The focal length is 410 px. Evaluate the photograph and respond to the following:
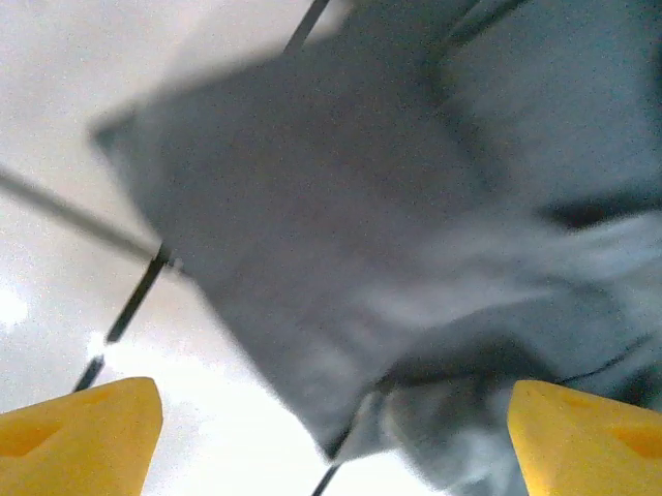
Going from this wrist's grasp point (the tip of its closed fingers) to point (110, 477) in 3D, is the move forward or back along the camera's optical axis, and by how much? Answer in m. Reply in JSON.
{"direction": "back", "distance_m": 0.019}

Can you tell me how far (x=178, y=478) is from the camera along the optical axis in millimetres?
149

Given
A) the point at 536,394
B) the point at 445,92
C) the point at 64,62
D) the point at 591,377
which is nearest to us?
the point at 536,394

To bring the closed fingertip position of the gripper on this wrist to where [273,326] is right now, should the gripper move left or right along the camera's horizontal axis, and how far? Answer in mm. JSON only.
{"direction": "left", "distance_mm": 21}

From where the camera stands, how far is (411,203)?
0.496 feet

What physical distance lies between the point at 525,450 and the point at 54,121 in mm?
147

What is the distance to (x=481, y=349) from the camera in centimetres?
17.4

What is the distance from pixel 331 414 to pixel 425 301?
5.8 cm

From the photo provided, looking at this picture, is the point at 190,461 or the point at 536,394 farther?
the point at 190,461

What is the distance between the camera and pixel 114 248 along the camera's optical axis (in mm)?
126

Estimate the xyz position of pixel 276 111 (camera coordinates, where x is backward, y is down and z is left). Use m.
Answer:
(-0.132, -0.045, 0.017)

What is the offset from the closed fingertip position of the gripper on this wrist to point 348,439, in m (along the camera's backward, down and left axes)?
(-0.070, 0.042, -0.006)

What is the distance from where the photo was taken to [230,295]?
140mm

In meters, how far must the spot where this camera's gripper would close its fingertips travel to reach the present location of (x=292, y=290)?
0.058

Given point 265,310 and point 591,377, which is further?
point 591,377

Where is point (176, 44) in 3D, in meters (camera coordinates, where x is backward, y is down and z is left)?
(-0.119, -0.061, 0.045)

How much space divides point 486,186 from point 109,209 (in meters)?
0.130

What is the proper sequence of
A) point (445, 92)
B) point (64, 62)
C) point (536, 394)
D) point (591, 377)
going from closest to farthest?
point (536, 394)
point (64, 62)
point (445, 92)
point (591, 377)

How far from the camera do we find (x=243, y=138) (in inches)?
5.14

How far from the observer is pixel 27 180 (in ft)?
0.381

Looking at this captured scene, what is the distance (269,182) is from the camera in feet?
0.445

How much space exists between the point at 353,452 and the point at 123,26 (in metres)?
0.168

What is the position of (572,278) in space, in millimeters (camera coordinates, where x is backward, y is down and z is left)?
(-174, 12, -104)

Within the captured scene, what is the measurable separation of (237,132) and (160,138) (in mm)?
23

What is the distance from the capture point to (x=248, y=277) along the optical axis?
0.140m

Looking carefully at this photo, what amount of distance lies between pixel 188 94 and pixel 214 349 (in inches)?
3.31

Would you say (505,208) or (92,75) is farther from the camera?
(505,208)
